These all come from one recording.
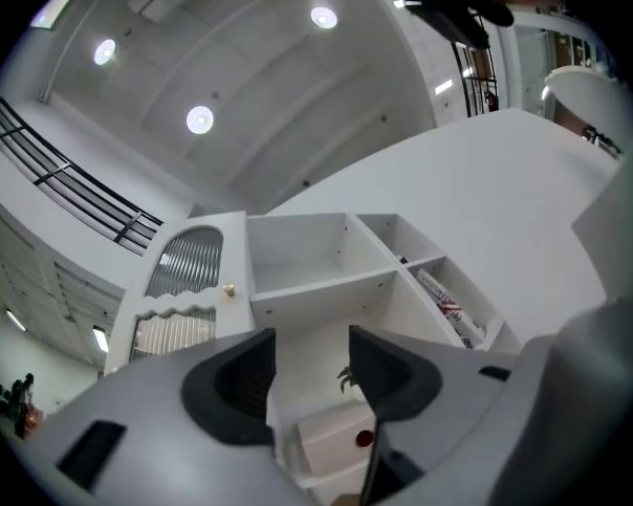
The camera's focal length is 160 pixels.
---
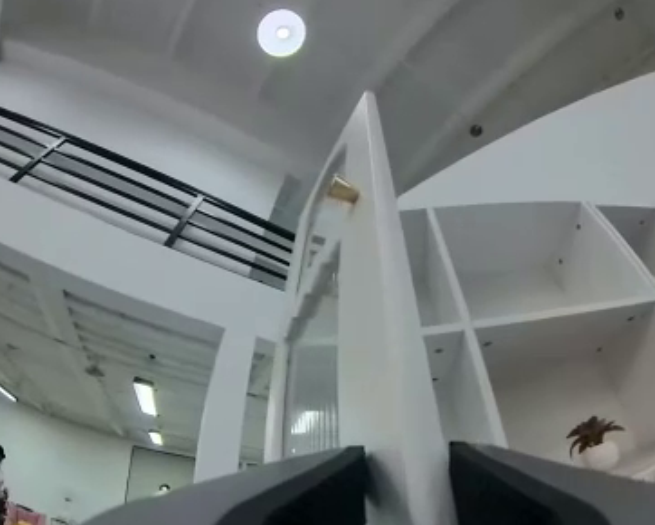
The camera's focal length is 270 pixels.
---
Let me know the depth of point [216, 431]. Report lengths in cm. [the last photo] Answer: 136 cm.
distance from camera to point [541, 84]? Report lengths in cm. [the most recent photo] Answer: 317 cm.
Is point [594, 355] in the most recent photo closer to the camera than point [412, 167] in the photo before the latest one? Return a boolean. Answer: True
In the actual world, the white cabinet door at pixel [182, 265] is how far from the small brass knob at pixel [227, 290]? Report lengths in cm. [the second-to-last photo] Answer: 16 cm.
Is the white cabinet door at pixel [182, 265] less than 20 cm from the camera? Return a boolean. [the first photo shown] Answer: False
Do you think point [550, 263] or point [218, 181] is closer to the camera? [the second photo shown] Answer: Point [550, 263].
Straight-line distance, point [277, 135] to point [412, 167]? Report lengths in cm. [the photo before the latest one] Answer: 357 cm.
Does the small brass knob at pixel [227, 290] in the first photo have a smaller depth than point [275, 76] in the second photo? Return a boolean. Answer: True
